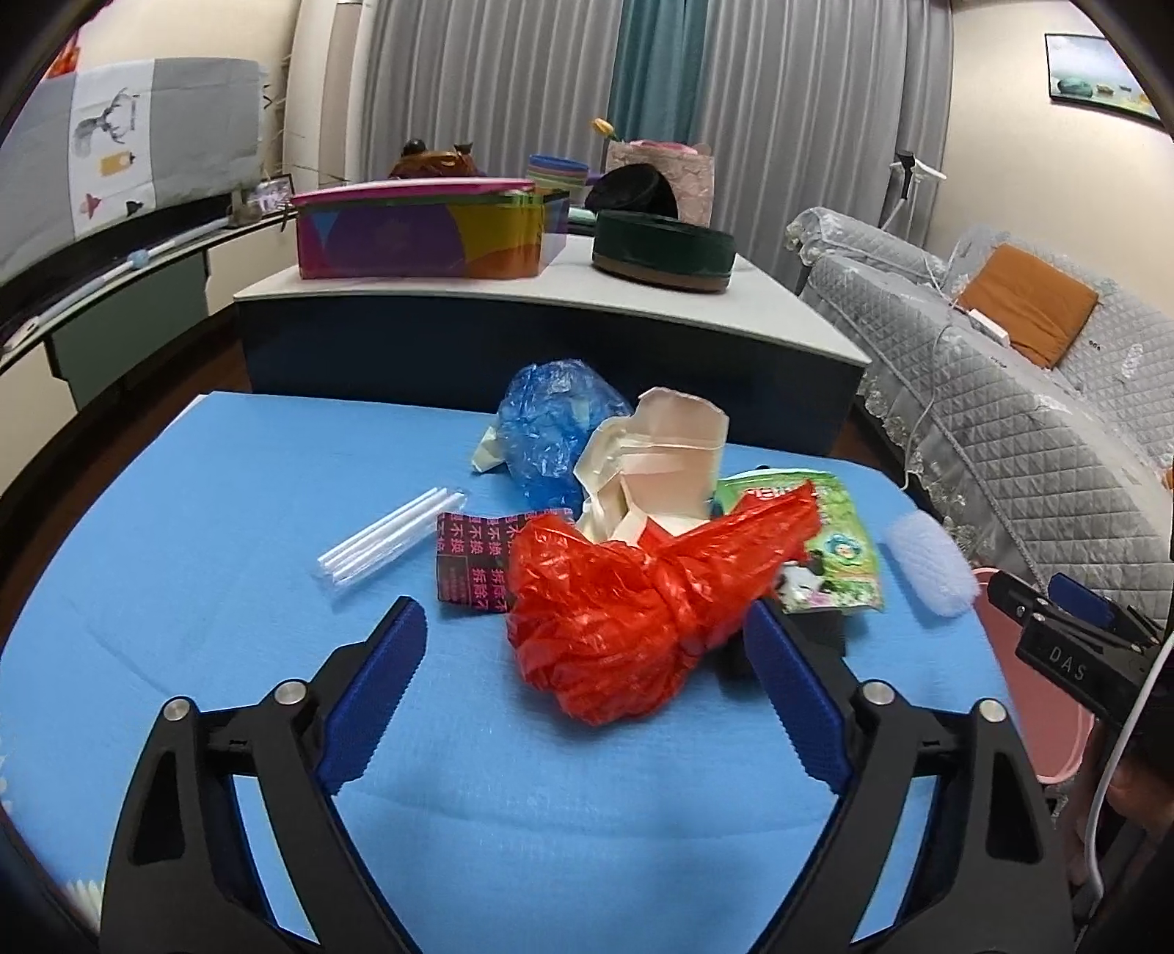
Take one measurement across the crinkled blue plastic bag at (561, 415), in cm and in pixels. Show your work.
Physical size ~ 9.1 cm
Edge pixels: (522, 492), (587, 365)
Size in pixels = sqrt((587 - 522)**2 + (492 - 365)**2) = 143 px
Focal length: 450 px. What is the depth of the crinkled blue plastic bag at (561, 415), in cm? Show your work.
Depth = focal length * physical size / size in pixels = 450 * 9.1 / 143 = 28.6 cm
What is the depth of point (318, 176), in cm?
127.0
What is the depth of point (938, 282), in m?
1.31
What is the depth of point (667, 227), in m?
0.35
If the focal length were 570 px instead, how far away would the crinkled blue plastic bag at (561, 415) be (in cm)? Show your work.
Depth = focal length * physical size / size in pixels = 570 * 9.1 / 143 = 36.3 cm
